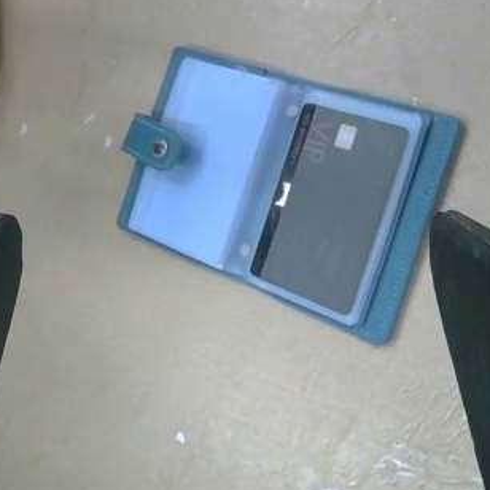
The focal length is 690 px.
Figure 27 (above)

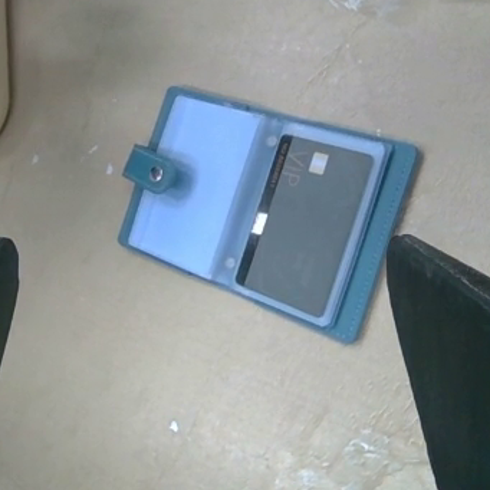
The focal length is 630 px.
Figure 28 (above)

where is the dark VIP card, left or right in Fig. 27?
right
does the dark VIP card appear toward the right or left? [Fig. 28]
right
